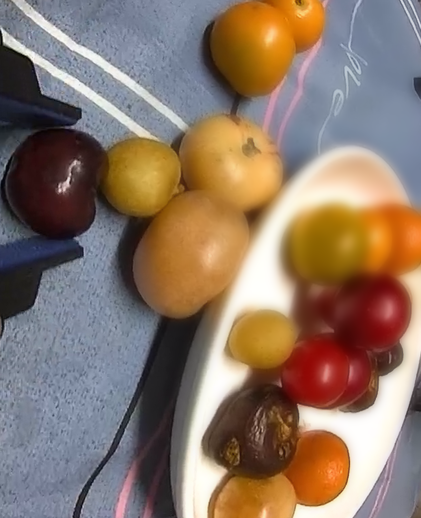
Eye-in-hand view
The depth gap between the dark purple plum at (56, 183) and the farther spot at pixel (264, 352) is 60 millimeters.
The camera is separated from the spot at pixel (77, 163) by 109 millimeters.
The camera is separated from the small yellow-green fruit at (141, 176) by 128 millimeters.
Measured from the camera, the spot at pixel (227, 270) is 132 millimeters away.
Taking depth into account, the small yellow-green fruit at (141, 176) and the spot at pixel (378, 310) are 121 millimeters apart.
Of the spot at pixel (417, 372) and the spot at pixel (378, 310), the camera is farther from the spot at pixel (417, 372).
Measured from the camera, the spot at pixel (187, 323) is 172 millimeters away.
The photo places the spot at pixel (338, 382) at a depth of 172 millimeters.
